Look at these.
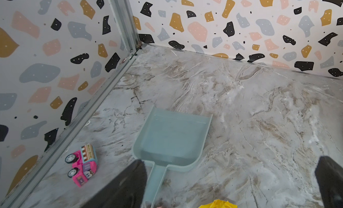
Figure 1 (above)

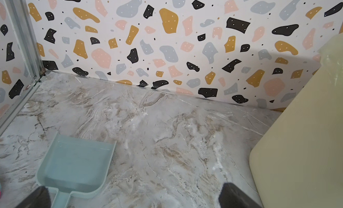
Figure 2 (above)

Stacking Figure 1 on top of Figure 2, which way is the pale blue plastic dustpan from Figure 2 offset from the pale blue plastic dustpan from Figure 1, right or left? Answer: Left.
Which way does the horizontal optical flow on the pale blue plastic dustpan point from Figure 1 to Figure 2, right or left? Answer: Left.
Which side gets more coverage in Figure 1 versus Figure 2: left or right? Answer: Left.
